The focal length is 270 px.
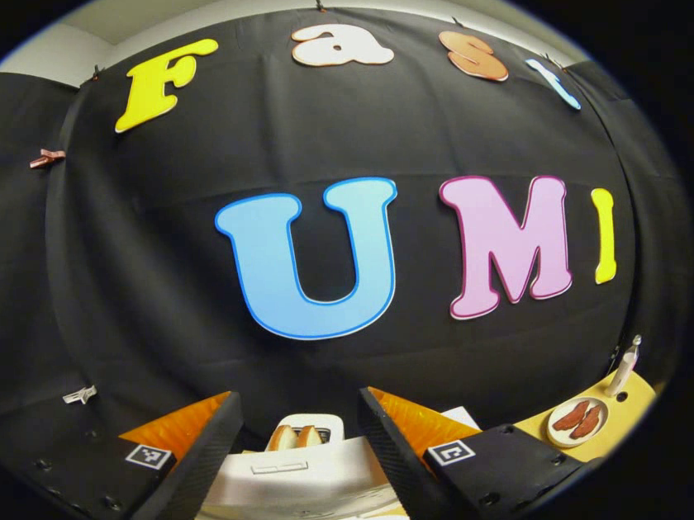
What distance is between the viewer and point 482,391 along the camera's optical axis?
47.3 centimetres

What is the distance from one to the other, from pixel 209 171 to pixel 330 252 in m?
0.28

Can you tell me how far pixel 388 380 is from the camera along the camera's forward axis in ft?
1.50

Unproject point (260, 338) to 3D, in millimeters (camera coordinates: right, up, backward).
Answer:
(-151, -160, -434)

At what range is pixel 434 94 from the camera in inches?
17.15

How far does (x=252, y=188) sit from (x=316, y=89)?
270mm

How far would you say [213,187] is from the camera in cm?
41.4

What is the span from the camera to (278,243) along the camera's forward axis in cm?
42.7

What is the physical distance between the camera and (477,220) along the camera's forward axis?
1.481 ft

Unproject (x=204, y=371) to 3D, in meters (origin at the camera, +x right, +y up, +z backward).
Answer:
(-0.274, -0.254, -0.425)

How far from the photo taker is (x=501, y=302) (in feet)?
1.55

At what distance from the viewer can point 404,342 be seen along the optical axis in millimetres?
454

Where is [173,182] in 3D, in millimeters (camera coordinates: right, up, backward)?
(-322, 176, -404)

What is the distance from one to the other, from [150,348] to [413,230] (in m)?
0.58

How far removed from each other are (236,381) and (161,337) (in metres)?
0.19

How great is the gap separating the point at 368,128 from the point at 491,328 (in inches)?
19.50

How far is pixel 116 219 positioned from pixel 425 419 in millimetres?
618

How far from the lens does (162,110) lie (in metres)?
0.39
